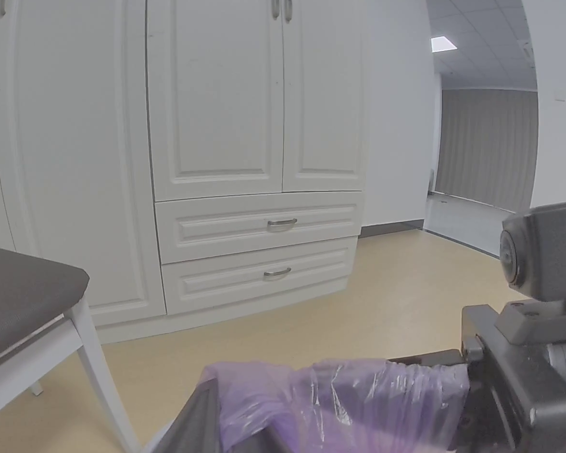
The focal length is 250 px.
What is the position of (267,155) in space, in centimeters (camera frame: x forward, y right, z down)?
(75.5, -4.3, -21.7)

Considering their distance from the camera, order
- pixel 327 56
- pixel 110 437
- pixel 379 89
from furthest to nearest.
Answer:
1. pixel 379 89
2. pixel 327 56
3. pixel 110 437

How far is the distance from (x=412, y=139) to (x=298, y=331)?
1967 millimetres

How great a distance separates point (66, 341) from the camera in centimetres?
19.1

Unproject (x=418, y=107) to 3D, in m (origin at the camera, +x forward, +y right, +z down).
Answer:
(2.032, 1.208, -1.032)

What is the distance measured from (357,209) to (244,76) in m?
0.65

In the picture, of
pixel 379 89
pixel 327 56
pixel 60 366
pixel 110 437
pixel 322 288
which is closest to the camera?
pixel 110 437

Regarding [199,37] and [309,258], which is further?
[309,258]

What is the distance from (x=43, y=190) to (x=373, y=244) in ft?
6.27

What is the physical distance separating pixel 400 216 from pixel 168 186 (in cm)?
209.8

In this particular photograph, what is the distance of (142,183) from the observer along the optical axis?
22.52 inches

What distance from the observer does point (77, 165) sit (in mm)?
469

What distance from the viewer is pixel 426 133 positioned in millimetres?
2171

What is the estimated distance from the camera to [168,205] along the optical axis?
0.62 meters

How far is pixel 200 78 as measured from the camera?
592 millimetres

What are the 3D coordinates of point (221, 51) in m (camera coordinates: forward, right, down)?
(0.604, -0.141, -0.485)

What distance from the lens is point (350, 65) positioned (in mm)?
850

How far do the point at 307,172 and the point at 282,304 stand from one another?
502 mm

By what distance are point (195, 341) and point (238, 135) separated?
0.65m

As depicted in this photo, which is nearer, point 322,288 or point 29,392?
point 29,392

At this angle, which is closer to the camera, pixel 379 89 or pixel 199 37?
pixel 199 37

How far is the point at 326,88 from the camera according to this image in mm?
817

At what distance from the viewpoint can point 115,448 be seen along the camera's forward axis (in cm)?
31.1
